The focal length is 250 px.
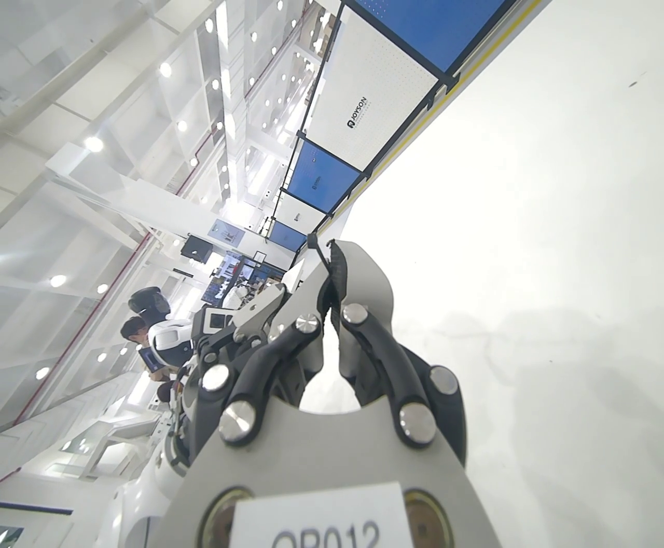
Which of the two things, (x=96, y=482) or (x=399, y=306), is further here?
(x=96, y=482)

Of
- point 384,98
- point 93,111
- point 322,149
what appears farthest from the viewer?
point 93,111

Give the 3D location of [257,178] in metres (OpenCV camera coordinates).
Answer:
(-2.023, -2.157, 6.060)

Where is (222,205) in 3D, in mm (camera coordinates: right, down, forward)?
(-2996, -1468, 6148)

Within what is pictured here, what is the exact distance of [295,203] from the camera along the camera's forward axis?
4303mm

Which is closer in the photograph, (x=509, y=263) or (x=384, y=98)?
(x=509, y=263)

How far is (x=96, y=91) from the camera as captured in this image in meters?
3.57

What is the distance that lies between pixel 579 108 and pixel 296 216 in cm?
460.7

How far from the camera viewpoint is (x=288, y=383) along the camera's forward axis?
8.3cm

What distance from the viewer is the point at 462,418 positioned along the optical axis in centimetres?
6.5

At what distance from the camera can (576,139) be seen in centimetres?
17.2

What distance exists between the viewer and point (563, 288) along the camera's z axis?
139mm

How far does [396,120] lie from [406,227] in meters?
2.59

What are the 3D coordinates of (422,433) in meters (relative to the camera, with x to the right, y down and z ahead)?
(0.021, 0.043, 0.058)

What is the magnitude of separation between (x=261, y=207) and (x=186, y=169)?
1.87 metres

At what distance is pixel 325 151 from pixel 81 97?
12.998 ft

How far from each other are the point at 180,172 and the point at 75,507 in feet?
21.66

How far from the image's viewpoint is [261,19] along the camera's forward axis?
4.88m

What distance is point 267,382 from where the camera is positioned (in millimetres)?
72

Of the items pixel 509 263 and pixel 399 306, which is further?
pixel 399 306

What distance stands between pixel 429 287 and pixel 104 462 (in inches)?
283.56

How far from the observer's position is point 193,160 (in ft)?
17.98

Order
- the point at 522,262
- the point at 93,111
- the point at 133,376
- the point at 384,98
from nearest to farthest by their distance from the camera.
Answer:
the point at 522,262 < the point at 384,98 < the point at 93,111 < the point at 133,376
